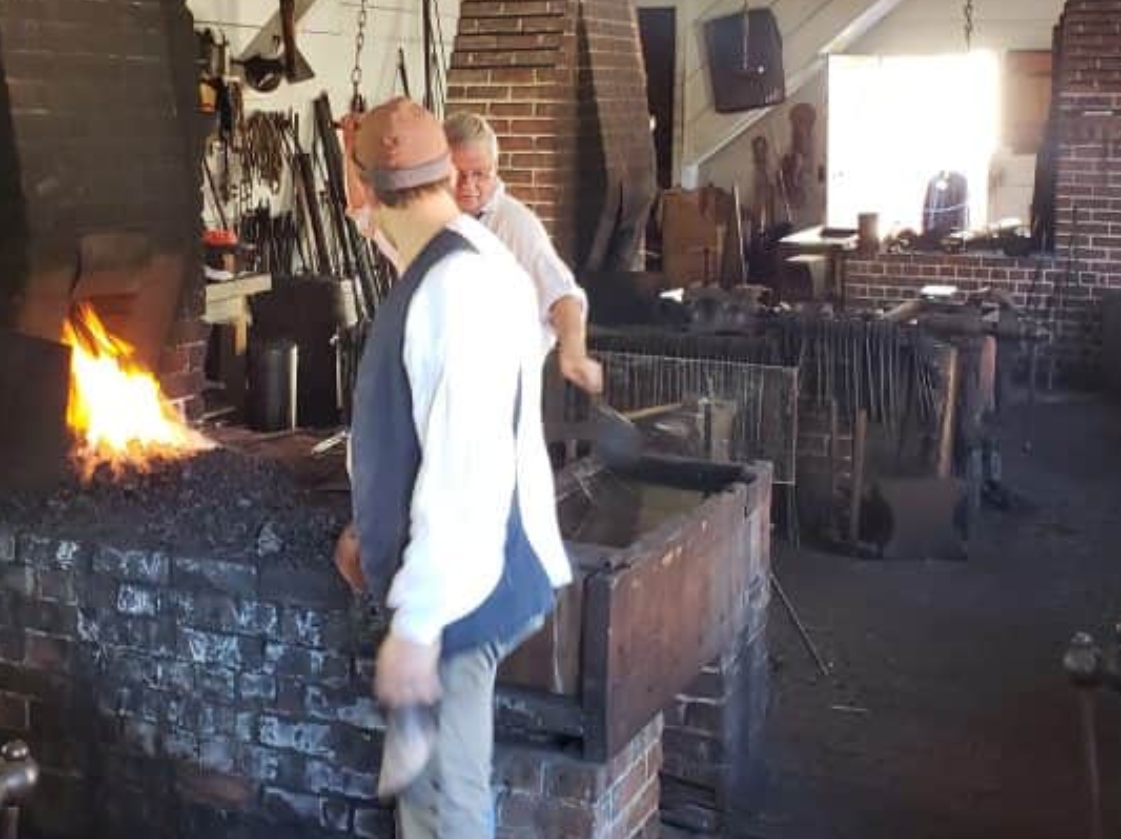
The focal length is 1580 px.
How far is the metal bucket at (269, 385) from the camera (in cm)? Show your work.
Opposite edges: (274, 339), (272, 432)
Physical size ≈ 34.9 cm
Apparent size = sqrt((274 - 272)^2 + (432 - 339)^2) = 93 px
Depth = focal length * physical size / apparent size = 1580 * 34.9 / 93 = 592.9 cm
